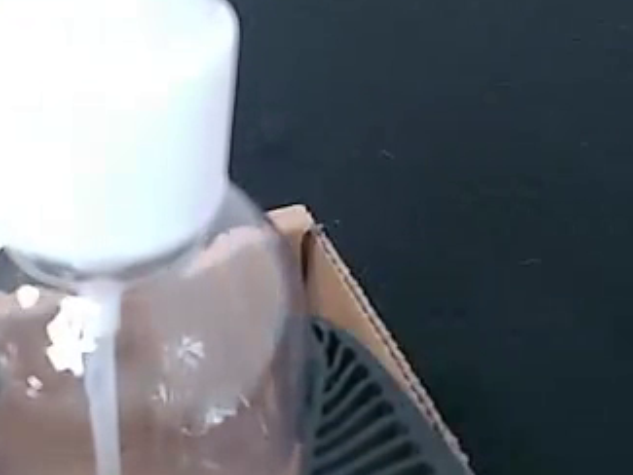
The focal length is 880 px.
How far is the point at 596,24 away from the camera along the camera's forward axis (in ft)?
0.893

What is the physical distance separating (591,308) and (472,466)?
0.048 meters

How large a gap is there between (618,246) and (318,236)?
0.314 feet

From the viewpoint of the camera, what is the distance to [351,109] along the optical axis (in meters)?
0.249

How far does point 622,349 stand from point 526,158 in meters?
0.058

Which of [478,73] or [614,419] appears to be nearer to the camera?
[614,419]

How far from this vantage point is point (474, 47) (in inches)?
10.47

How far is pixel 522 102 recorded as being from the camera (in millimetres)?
249

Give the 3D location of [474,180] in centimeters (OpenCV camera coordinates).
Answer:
(3.9, -1.4, 23.0)

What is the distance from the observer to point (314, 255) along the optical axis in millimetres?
151

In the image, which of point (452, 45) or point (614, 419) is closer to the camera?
point (614, 419)

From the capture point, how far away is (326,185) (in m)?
0.230

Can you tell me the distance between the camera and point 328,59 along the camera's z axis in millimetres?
265

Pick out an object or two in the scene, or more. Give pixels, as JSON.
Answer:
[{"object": "capped bottle", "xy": [100, 335]}]

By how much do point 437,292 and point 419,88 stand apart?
7.3cm

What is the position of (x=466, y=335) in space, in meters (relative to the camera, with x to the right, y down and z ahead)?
(0.032, 0.021, 0.199)

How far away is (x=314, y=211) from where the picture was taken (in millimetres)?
224
